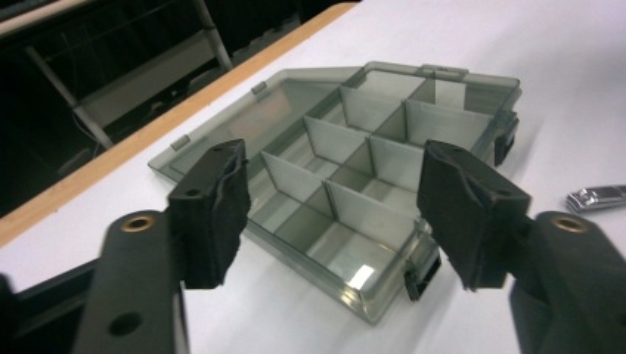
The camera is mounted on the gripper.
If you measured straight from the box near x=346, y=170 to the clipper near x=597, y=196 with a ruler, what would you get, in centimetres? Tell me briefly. Roughly 14.6cm in a straight line.
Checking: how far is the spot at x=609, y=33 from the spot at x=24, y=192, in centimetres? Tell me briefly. It comes to 182.9cm.
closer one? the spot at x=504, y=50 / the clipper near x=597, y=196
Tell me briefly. I'd say the clipper near x=597, y=196.
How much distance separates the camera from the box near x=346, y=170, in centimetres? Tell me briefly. Looks like 21.4cm.
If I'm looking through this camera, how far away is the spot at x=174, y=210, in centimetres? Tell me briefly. Looks like 7.5cm.
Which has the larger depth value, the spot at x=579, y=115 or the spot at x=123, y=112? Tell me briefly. I'd go with the spot at x=123, y=112.
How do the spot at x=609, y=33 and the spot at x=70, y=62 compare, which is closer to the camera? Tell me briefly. The spot at x=609, y=33.
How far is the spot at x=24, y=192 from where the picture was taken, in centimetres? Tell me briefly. Around 133.3cm.
